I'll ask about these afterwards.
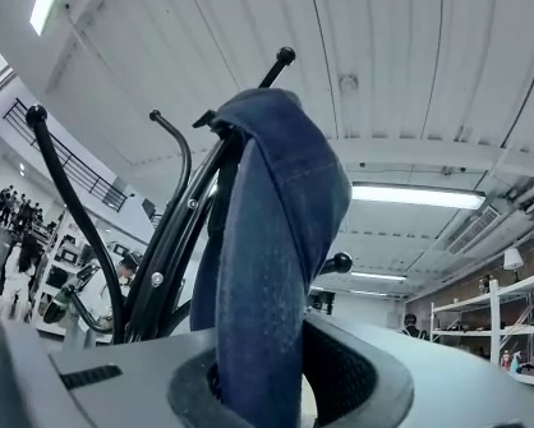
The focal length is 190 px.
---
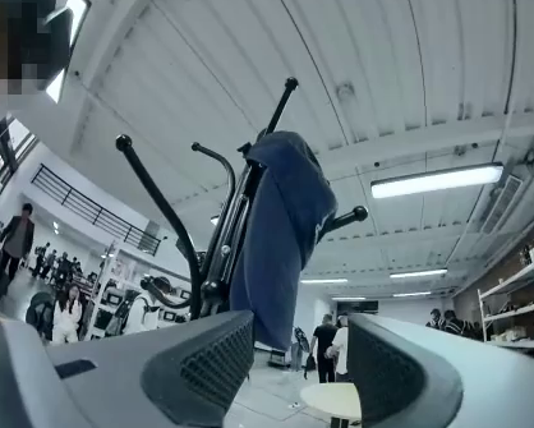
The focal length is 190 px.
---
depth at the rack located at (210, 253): 0.9 feet
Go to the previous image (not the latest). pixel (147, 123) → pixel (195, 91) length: 3.2 feet
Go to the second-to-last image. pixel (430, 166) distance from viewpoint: 4.6 feet
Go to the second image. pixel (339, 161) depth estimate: 5.4 feet
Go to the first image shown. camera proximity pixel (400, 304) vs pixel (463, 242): Pixel (463, 242)
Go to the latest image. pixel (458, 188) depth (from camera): 5.3 feet
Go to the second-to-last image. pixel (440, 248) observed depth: 7.7 feet
